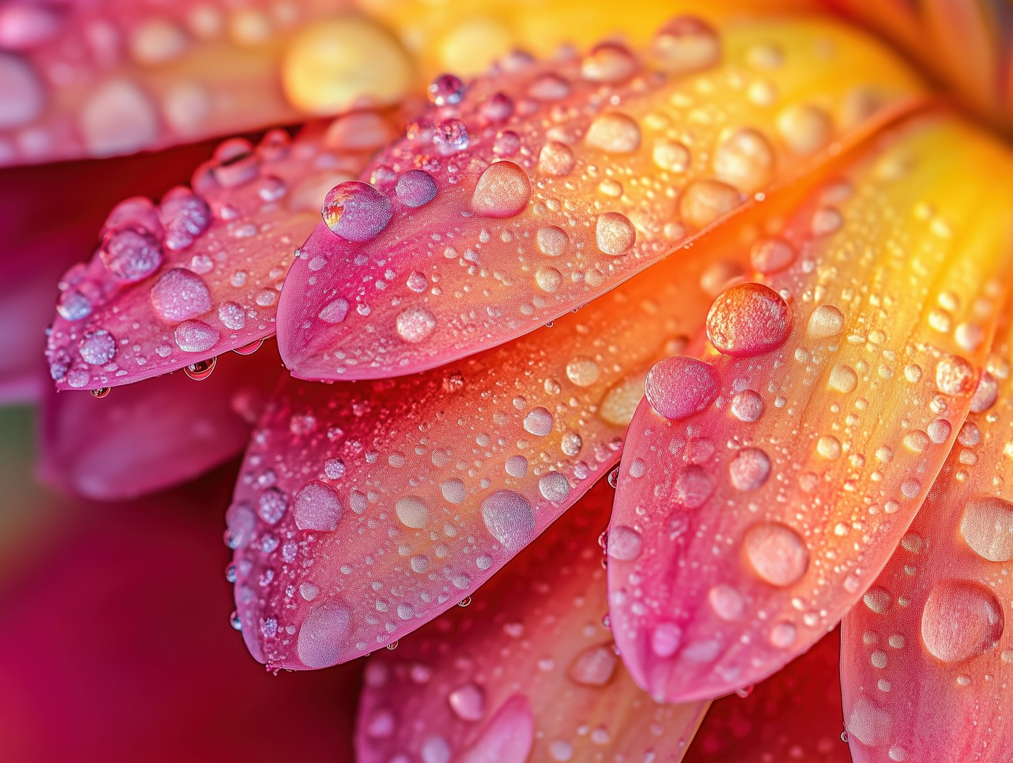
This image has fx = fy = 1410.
How much is the width of the out-of-focus petal at pixel column 562, row 186, in millimeters? No need to be exact.
10mm.
what is distance of the large water droplet at pixel column 960, row 621 to the camera
Give it in millimeters. No need to be exact.
56mm.
How far off is the water bead on petal at pixel column 356, row 211 from whoever took this picture, in millimeters? No need to be exact.
56mm.
